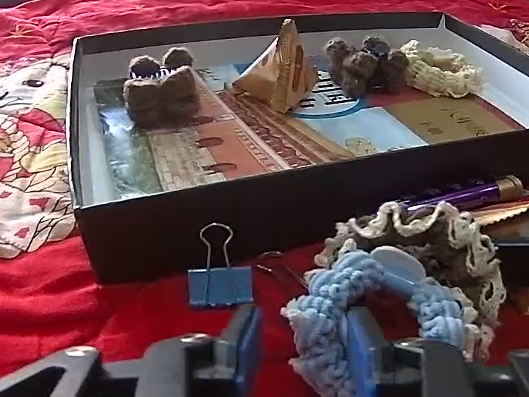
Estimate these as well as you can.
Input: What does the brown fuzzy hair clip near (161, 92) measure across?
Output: 0.043 m
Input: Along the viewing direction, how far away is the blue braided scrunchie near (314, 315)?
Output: 0.155 m
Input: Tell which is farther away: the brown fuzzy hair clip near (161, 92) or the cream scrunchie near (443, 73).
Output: The cream scrunchie
